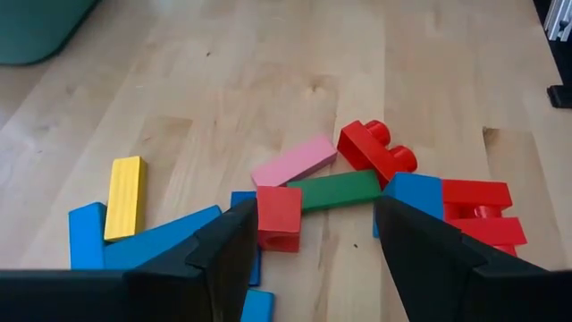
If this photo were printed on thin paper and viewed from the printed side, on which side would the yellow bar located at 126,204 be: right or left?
Left.
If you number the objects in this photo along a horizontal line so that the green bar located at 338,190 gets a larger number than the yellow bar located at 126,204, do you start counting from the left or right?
Left.
